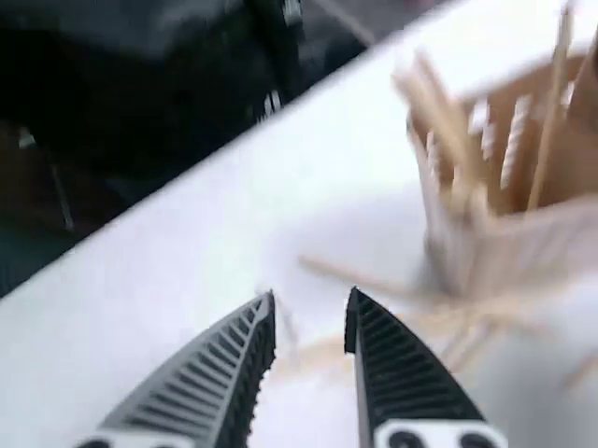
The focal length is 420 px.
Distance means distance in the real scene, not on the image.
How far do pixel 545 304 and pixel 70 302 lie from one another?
1.196 ft

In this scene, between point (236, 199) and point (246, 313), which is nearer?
point (246, 313)

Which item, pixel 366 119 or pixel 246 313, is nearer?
pixel 246 313

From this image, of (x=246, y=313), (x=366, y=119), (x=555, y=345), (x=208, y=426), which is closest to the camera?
(x=208, y=426)

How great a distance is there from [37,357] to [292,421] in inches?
8.86

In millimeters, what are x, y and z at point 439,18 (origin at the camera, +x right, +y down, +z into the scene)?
(131, -174, 371)

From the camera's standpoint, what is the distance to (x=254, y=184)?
0.35 m

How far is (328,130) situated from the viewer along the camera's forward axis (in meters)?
0.35

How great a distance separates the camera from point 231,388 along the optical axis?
0.288ft

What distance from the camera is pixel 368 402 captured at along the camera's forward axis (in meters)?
0.08

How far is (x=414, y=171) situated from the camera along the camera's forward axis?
12.82 inches

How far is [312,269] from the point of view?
1.051 feet

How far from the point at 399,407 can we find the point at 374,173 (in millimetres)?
265

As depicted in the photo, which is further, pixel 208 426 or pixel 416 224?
pixel 416 224

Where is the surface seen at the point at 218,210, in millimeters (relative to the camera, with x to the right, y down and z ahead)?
(-60, -7, 356)

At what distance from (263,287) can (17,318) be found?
0.23 m

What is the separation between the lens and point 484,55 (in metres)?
0.35

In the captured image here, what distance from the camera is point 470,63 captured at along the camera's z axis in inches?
13.73

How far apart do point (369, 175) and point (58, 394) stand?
0.31 meters

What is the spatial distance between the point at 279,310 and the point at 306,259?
1.69 inches

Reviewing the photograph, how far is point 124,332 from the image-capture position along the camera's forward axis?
345mm

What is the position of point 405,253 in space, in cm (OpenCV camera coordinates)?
(8.4, 2.5, 30.8)

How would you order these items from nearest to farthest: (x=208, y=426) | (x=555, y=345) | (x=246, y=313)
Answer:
1. (x=208, y=426)
2. (x=246, y=313)
3. (x=555, y=345)
